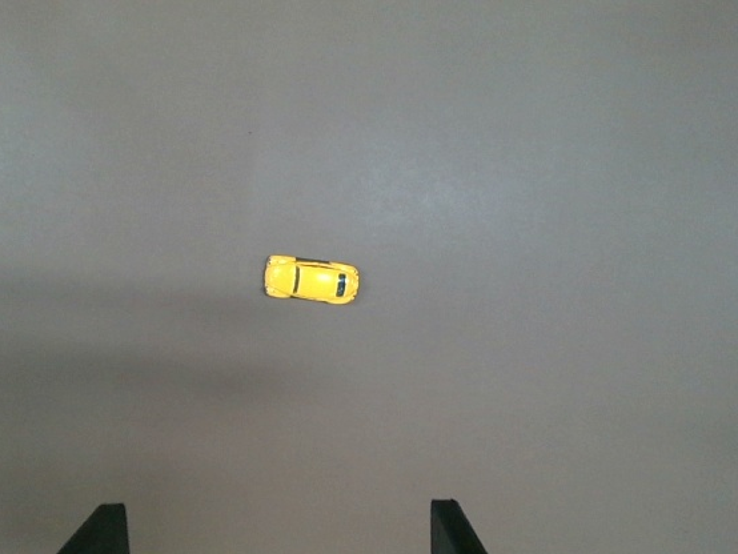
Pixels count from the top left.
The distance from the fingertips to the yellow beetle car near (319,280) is 0.41 metres.
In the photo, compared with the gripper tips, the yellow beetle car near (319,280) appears higher.
